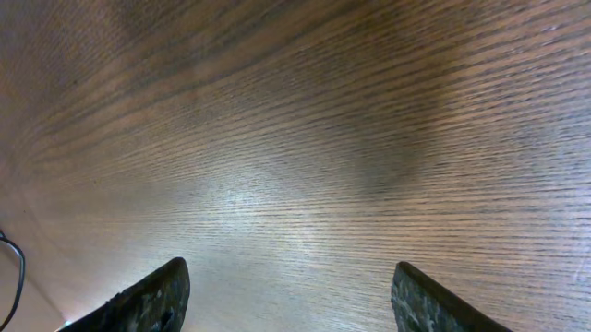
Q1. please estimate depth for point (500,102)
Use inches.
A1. 3.2 in

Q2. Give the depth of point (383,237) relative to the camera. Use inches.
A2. 5.0 in

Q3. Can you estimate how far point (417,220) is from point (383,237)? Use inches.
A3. 0.7 in

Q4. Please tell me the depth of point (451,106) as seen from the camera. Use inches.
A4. 3.5 in

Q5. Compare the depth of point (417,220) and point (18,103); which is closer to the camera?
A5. point (417,220)

